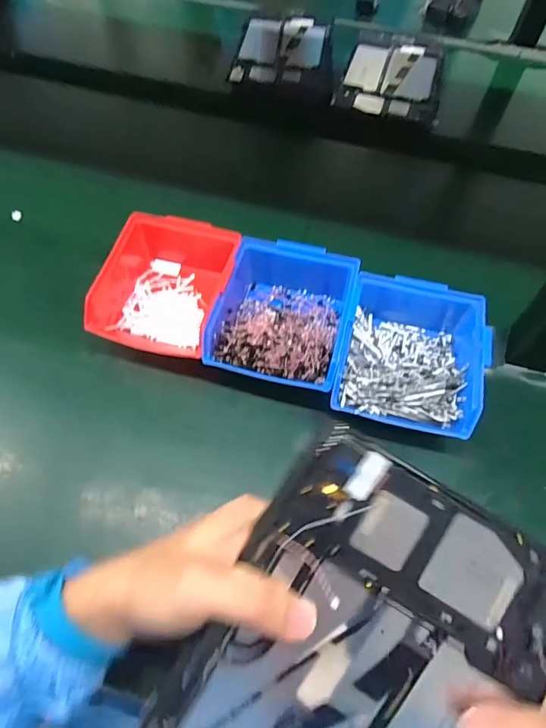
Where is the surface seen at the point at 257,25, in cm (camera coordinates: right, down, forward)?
(-2.7, -58.8, 78.7)

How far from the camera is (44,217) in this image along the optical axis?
0.57 metres

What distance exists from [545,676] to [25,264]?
616 mm

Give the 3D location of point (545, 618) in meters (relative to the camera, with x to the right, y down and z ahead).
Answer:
(0.129, 0.120, 0.214)

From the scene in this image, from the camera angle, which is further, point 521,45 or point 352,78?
point 521,45

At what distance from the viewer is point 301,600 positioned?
222 mm

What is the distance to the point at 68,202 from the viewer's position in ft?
1.92

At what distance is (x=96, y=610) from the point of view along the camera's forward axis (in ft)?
0.79

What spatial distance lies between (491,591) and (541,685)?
4.5 centimetres

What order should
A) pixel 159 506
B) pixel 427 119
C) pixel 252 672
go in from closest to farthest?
pixel 252 672 < pixel 159 506 < pixel 427 119

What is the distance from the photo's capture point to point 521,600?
21.8cm

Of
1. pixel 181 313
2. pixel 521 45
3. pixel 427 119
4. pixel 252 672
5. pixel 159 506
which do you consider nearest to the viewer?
pixel 252 672

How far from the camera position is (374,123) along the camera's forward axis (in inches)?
27.20

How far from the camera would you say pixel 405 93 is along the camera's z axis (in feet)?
2.30

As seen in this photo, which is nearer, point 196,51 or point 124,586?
point 124,586

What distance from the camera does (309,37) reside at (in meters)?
0.77

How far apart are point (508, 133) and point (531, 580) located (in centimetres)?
96.6

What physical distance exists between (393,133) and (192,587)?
0.69m

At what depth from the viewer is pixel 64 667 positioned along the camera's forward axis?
0.823 feet

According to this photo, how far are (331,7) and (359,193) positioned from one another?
46.3 centimetres

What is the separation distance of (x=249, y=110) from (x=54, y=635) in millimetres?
763

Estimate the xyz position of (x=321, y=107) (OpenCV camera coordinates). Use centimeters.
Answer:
(7.6, -39.8, 70.3)

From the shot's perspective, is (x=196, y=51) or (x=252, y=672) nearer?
(x=252, y=672)
